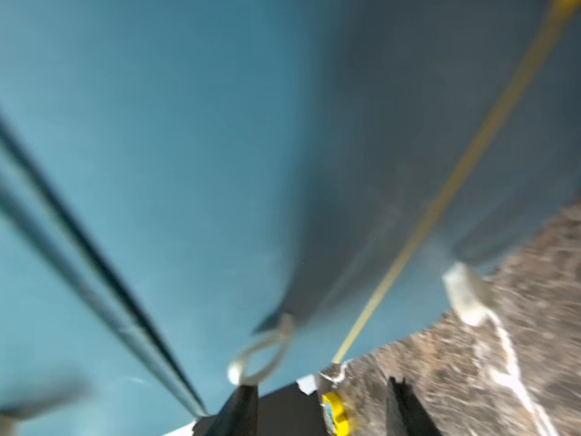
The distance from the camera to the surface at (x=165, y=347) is 86 millimeters.
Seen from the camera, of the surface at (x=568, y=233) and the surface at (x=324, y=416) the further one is the surface at (x=324, y=416).
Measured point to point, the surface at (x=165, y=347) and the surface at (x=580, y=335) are 154 millimeters apart.
